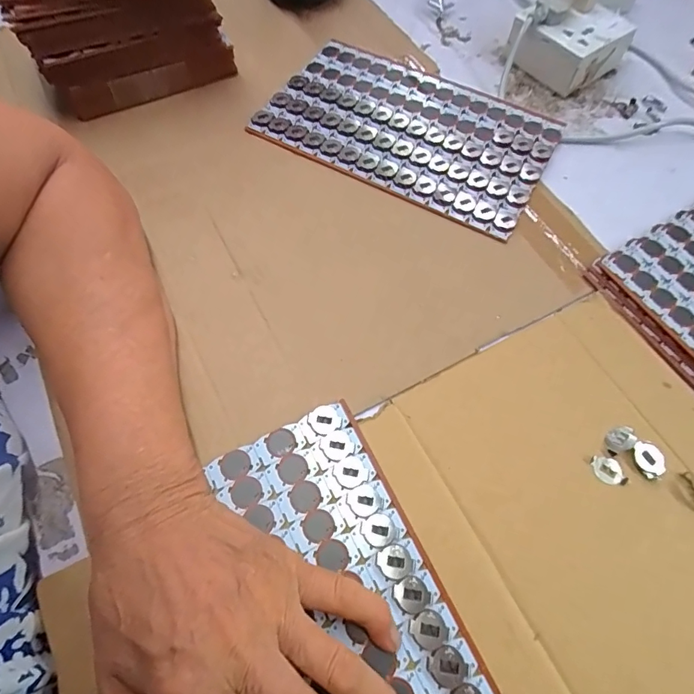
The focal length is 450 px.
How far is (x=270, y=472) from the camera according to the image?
0.892 feet

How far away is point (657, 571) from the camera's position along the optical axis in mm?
256

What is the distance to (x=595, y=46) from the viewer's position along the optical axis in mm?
417

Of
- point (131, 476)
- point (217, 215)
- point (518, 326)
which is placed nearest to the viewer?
point (131, 476)

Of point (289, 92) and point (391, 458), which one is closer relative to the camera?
point (391, 458)

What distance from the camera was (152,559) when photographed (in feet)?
0.682

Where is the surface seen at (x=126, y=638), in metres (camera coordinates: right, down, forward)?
(-0.096, 0.127, 0.196)

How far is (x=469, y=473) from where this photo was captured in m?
0.277

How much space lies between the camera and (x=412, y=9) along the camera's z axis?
53.0cm

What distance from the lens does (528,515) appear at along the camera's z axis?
26.7 cm

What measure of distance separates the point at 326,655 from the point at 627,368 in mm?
259

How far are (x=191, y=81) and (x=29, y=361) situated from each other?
29.8 cm

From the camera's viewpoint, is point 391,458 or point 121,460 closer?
point 121,460

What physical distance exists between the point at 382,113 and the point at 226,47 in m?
0.157

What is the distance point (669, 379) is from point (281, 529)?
27.7 centimetres

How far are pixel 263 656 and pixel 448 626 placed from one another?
101 mm

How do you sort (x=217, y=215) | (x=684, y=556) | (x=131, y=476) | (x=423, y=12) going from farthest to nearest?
(x=423, y=12)
(x=217, y=215)
(x=684, y=556)
(x=131, y=476)

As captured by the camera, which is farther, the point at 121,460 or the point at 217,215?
the point at 217,215

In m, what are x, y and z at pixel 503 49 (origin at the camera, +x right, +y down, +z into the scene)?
(0.166, -0.315, 0.475)

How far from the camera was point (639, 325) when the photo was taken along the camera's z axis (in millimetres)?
326

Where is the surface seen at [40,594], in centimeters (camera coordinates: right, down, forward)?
(-16.6, 13.4, 24.3)

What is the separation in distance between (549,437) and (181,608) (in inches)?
8.99

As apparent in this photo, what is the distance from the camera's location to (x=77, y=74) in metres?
0.372
